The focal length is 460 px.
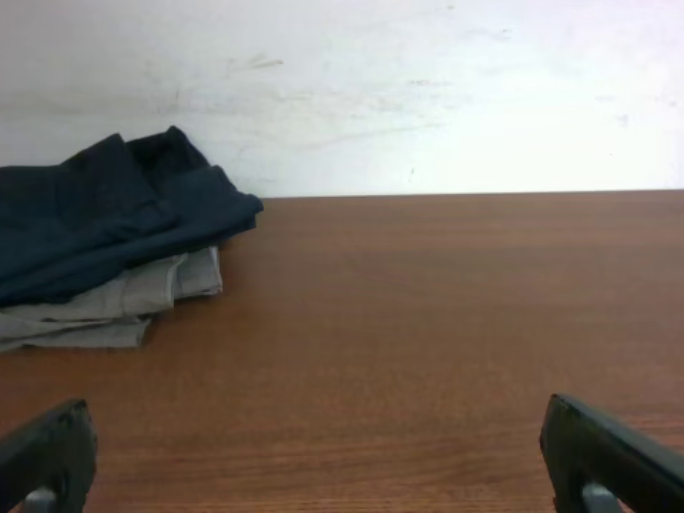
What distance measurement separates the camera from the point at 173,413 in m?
0.306

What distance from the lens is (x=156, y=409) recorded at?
0.308 meters

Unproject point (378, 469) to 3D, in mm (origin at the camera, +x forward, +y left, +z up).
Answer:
(274, -21, -126)

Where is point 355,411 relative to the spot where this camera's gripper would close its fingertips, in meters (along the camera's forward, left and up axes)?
(0.217, -0.014, -0.070)

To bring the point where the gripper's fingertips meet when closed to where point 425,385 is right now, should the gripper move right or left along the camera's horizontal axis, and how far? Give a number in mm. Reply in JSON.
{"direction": "right", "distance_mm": 65}

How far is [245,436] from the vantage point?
0.291 metres

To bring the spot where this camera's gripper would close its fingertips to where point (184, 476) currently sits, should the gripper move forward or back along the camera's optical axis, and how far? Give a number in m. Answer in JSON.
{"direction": "forward", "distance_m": 0.170}

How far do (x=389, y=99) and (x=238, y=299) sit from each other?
31.8 cm

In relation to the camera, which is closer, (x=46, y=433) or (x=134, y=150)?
(x=46, y=433)

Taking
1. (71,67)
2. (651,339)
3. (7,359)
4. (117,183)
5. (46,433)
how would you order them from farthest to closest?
(71,67), (117,183), (651,339), (7,359), (46,433)

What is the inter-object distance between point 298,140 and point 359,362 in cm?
33.7

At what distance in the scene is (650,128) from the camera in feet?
2.011

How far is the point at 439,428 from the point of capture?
0.302 metres

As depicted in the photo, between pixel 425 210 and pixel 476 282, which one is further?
pixel 425 210

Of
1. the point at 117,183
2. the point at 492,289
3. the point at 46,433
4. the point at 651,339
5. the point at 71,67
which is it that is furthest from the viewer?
the point at 71,67

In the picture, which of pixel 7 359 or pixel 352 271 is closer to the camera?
pixel 7 359

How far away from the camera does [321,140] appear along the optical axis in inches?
23.29

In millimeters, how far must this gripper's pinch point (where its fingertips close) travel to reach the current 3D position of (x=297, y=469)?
201

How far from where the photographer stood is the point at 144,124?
0.568 meters

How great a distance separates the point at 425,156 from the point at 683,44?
1.063 feet

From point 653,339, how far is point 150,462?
386 millimetres

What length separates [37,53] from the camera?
1.707ft

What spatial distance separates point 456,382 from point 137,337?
0.249 metres

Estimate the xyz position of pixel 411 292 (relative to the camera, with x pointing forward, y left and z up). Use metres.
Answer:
(0.433, -0.063, -0.034)

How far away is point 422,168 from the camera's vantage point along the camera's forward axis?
2.030 ft

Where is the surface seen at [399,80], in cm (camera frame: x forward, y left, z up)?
(56.3, -6.9, 21.3)

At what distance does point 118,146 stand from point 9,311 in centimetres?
24.4
